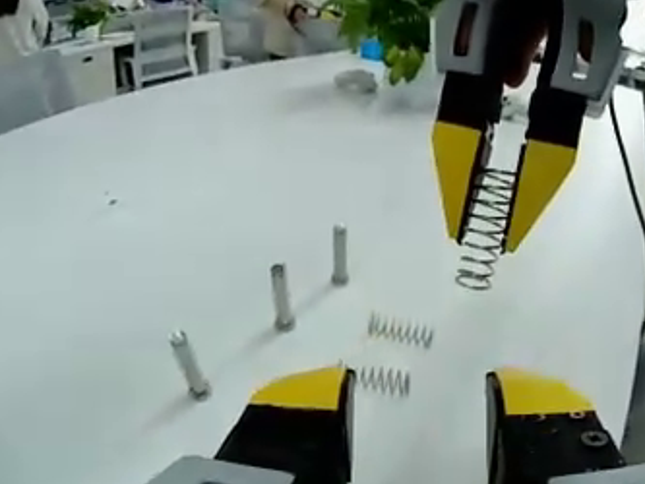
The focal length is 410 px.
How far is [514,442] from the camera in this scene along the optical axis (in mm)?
71

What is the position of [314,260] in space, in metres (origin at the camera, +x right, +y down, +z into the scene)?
(-0.008, 0.018, 0.405)

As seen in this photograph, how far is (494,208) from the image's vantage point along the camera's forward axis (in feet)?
0.50

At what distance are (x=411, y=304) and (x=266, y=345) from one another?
0.421 feet

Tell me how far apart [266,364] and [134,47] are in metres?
3.03

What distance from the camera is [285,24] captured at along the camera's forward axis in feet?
4.88

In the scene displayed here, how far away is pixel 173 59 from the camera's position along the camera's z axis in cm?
278.7

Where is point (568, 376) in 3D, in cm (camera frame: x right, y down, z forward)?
(17.9, 11.1, 26.2)

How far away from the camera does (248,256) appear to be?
1.344 feet

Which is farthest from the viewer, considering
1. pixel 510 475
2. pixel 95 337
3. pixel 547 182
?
pixel 95 337

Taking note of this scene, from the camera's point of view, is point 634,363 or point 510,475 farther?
point 634,363

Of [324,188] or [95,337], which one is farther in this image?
[324,188]

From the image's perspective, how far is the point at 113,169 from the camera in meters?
0.59

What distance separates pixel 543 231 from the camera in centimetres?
43.1

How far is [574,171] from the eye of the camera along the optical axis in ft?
1.89

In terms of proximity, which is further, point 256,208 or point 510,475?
point 256,208

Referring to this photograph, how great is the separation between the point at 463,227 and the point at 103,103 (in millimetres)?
1062

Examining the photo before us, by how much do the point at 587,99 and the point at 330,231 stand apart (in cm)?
33.8

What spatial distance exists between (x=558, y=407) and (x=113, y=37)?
11.445ft

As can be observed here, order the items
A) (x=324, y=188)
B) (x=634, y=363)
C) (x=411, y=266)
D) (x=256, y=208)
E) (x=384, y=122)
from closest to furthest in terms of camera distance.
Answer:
1. (x=634, y=363)
2. (x=411, y=266)
3. (x=256, y=208)
4. (x=324, y=188)
5. (x=384, y=122)

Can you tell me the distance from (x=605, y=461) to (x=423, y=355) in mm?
247

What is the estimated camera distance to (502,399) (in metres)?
0.09

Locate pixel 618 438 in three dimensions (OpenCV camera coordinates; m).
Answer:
(0.192, 0.150, 0.208)
